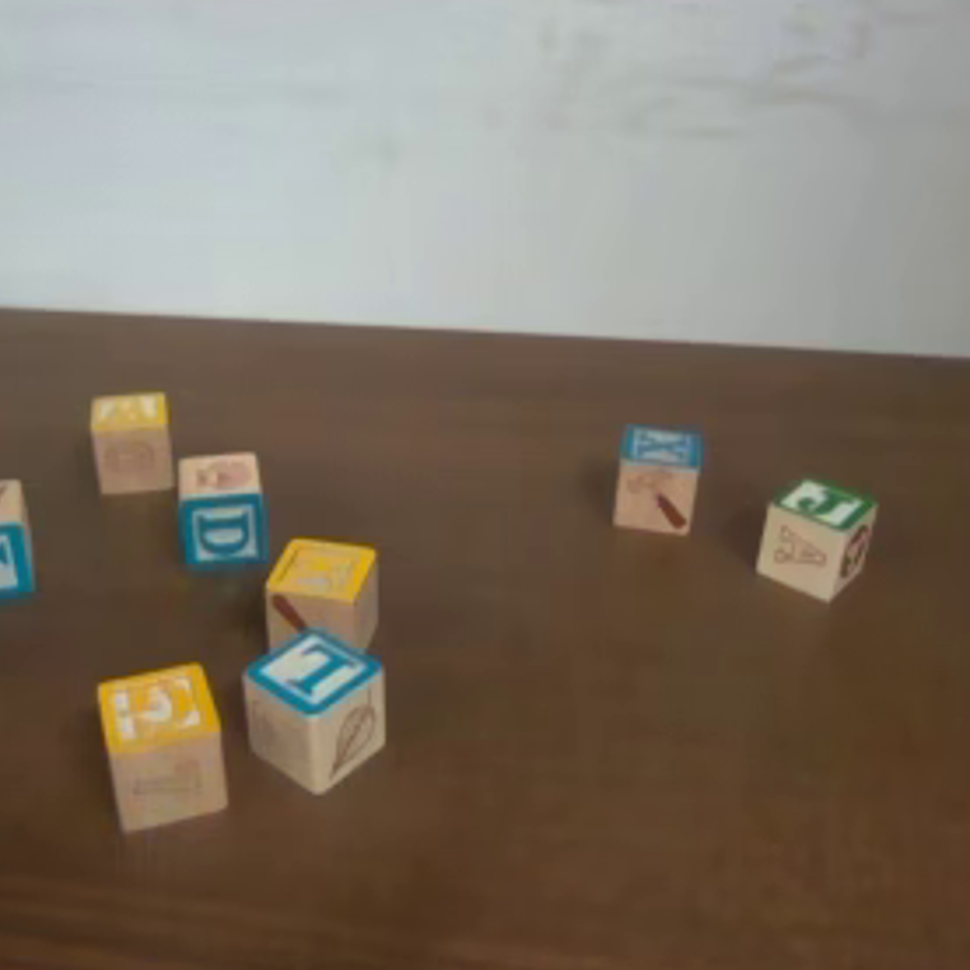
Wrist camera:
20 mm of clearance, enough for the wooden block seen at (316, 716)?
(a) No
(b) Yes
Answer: (a)
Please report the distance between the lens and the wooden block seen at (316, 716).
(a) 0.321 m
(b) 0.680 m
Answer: (a)
